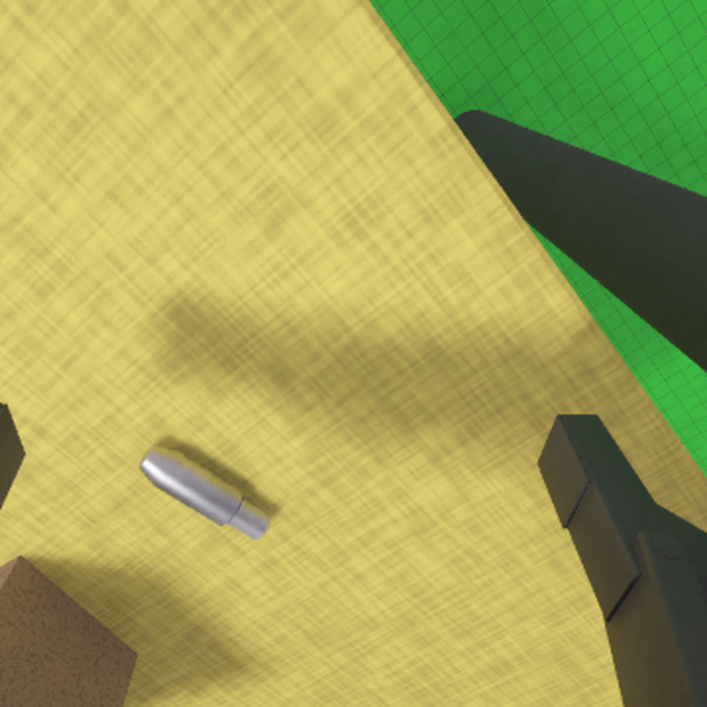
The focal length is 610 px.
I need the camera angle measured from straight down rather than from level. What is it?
Roughly 27°

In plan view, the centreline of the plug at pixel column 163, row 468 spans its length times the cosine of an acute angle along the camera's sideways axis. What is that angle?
Roughly 41°

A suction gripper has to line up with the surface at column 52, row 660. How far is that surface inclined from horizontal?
Roughly 90°

